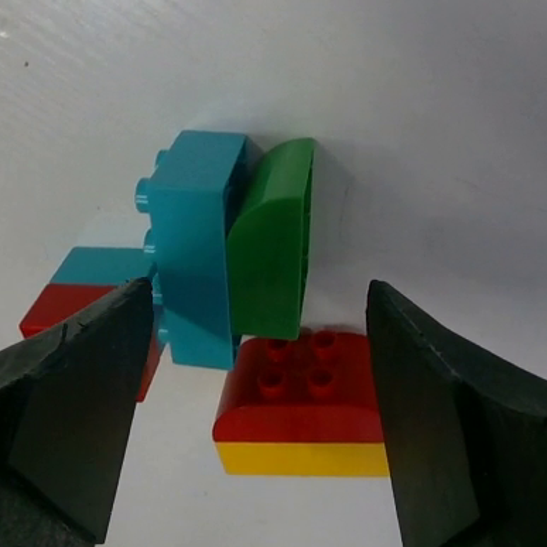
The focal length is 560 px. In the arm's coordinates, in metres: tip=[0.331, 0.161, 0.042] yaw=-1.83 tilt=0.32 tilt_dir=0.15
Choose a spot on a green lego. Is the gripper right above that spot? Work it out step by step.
Green lego: at (270, 232)
Spot straight below the gripper: (257, 291)
Error right in the image ≈ 0.004 m
Error up in the image ≈ 0.023 m
Image right, in the arm's axes = (cos(yaw), sin(yaw)) = (cos(-1.83), sin(-1.83)) = (-0.256, -0.967)
Image up, in the arm's axes = (-sin(yaw), cos(yaw)) = (0.967, -0.256)
Move = error right × image right + error up × image up = 0.004 × (-0.256, -0.967) + 0.023 × (0.967, -0.256) = (0.021, -0.010) m
Goal = tip + move = (0.331, 0.161) + (0.021, -0.010) = (0.352, 0.151) m
Length of the move = √(0.021² + (-0.010)²) = 0.023 m
Lined up (within 0.02 m)? 0.023 ≥ 0.02, so no
